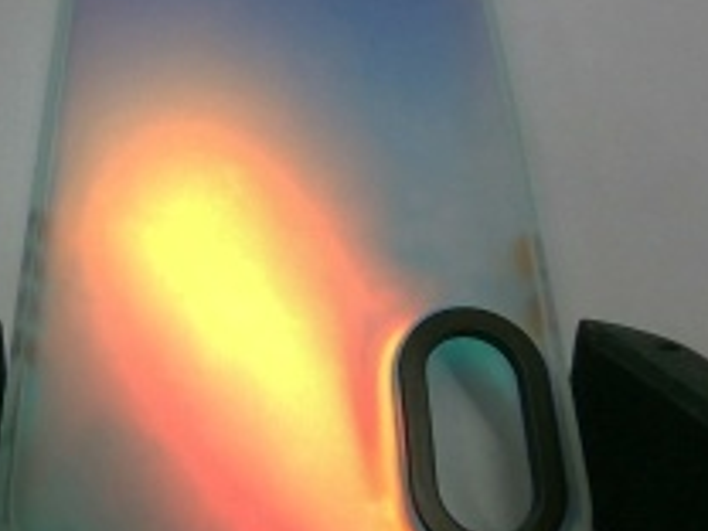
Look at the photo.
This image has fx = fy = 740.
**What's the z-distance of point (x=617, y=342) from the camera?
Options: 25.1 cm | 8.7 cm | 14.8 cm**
8.7 cm

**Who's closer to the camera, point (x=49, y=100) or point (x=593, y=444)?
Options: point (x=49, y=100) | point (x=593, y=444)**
point (x=593, y=444)

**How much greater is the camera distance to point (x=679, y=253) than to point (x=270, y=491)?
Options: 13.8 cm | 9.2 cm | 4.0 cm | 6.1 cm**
4.0 cm

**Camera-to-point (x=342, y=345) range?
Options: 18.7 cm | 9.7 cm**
9.7 cm

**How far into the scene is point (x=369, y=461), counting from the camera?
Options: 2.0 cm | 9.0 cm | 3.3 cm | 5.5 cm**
9.0 cm

